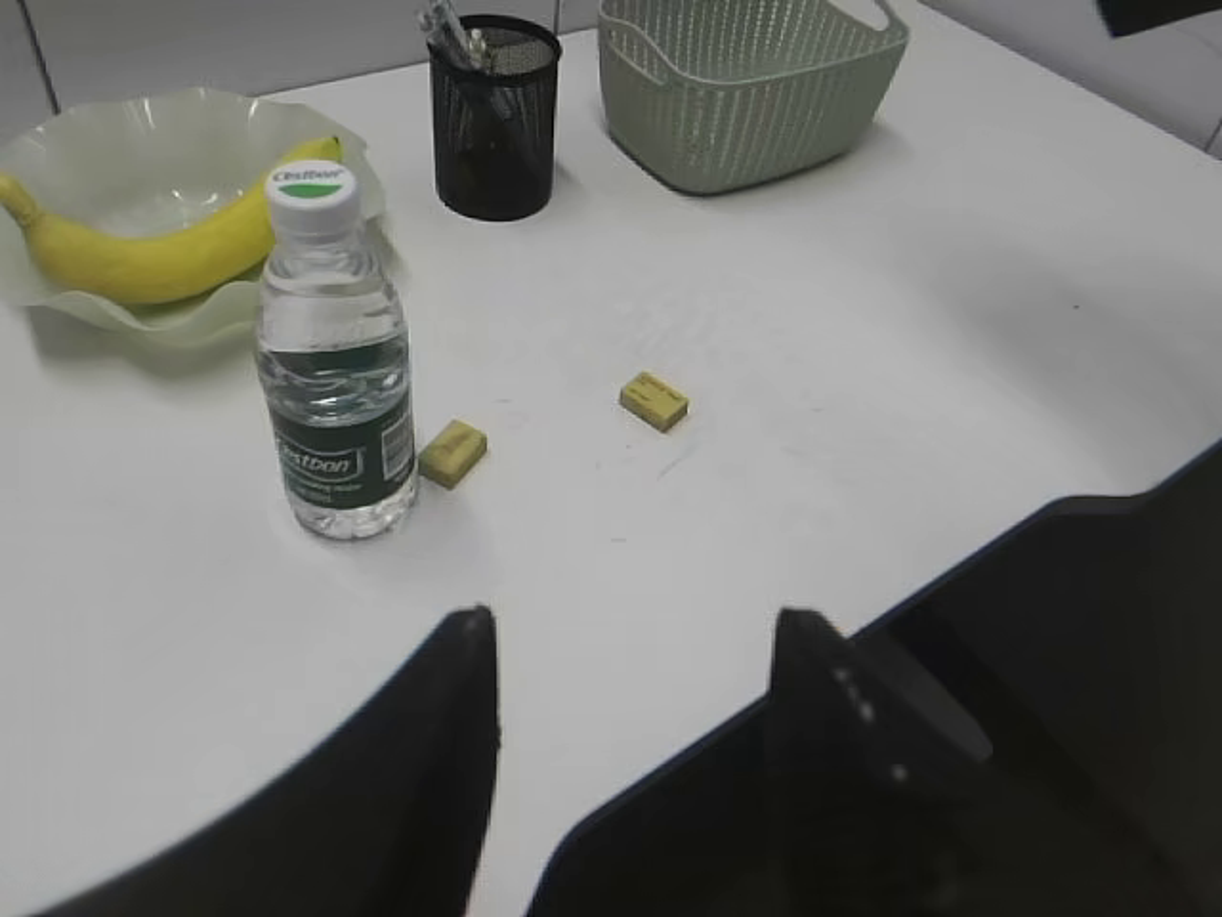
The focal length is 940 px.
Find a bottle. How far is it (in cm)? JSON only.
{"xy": [333, 333], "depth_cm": 34.7}
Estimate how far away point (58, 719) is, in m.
0.356
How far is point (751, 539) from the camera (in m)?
0.451
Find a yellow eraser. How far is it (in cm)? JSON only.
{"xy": [646, 396], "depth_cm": 49.5}
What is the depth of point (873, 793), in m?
0.078
